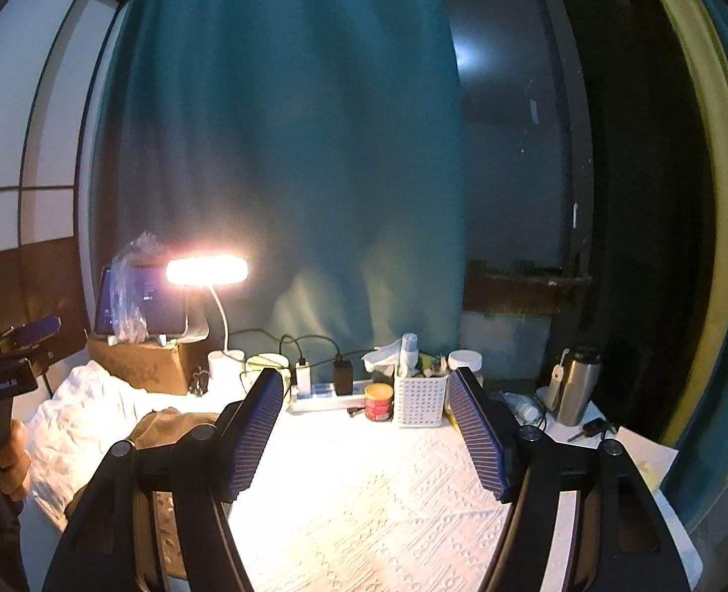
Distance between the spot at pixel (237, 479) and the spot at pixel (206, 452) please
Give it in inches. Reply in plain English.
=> Close to 0.4 in.
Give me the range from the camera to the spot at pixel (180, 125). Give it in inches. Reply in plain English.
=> The camera is 21.2 in from the spot at pixel (180, 125).
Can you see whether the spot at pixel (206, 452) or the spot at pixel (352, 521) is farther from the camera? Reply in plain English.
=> I'd go with the spot at pixel (352, 521).
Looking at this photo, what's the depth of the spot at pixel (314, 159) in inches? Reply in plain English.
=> 20.2 in from the camera.
